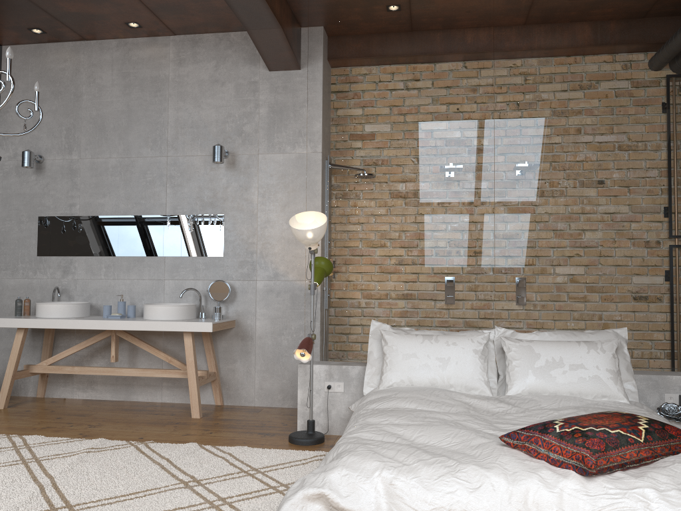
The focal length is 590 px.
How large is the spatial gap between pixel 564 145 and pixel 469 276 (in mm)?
1164

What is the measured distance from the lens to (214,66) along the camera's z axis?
5384 millimetres

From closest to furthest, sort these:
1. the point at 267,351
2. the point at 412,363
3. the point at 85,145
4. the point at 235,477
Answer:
1. the point at 235,477
2. the point at 412,363
3. the point at 267,351
4. the point at 85,145

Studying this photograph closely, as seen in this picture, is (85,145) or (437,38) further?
(85,145)

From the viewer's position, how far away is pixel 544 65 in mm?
4308

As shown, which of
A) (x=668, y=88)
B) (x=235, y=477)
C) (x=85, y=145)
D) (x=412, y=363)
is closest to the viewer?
(x=235, y=477)

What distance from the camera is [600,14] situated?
14.0ft

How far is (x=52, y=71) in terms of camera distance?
18.5ft

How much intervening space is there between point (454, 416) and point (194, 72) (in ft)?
13.0

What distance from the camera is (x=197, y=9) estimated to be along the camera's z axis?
16.2 ft

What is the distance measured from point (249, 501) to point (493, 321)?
7.24 ft

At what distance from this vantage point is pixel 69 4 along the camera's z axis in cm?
487

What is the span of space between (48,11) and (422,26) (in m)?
3.16

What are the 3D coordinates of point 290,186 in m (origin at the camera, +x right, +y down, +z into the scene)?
(-0.44, -0.61, 5.22)

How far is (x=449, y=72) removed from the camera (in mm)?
4413

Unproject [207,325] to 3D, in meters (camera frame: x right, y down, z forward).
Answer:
(-1.06, 0.56, 4.68)

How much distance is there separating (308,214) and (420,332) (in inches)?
44.3

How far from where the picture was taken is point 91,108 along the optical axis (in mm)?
5555

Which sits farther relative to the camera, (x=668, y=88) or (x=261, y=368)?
(x=261, y=368)

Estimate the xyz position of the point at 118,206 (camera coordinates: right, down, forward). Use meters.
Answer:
(-2.05, -0.45, 5.46)

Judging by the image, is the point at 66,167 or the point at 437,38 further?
the point at 66,167

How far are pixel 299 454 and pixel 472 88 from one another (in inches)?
113

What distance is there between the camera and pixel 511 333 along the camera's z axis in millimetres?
4019
